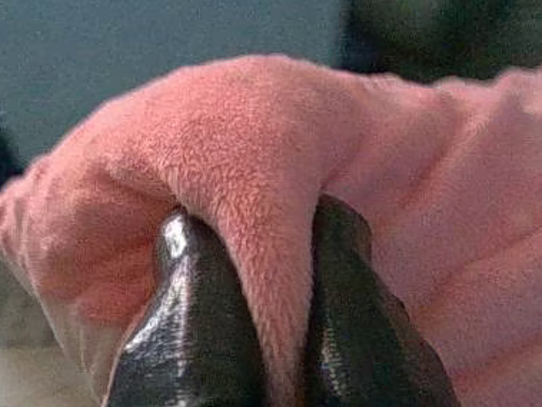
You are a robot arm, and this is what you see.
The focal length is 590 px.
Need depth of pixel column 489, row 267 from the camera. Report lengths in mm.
about 104 millimetres
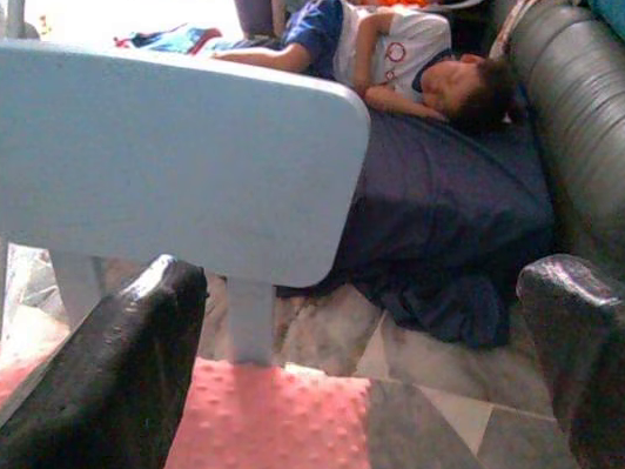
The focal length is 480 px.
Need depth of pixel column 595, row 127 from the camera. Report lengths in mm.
about 792 millimetres
